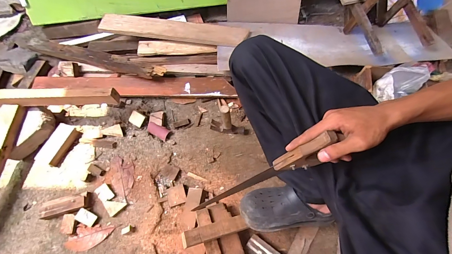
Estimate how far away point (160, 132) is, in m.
0.877
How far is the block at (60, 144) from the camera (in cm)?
87.2
